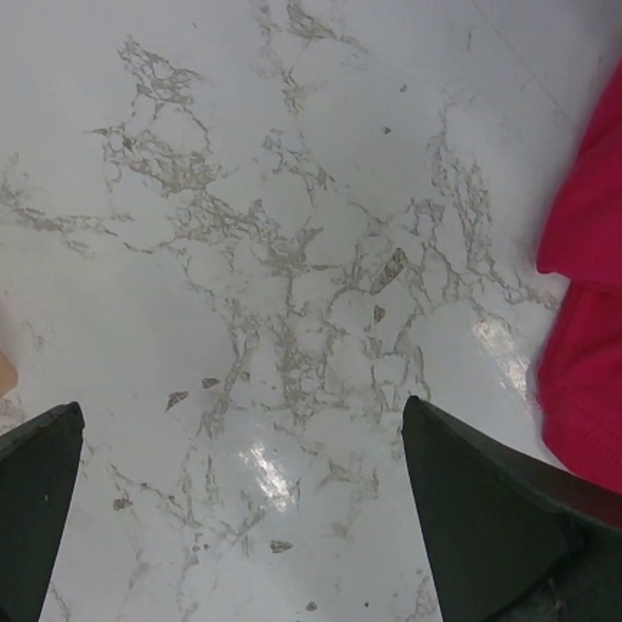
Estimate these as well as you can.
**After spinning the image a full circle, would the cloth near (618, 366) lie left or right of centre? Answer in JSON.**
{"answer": "right"}

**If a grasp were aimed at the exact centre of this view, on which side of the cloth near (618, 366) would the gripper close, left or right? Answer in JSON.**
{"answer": "left"}

